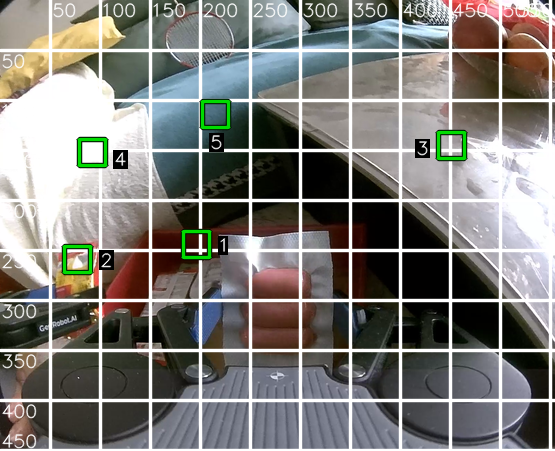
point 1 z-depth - 12.0 inches.
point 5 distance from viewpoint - 11.3 inches.
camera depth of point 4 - 12.7 inches.
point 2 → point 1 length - 5.7 inches.
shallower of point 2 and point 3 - Point 3.
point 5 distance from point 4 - 8.8 inches.
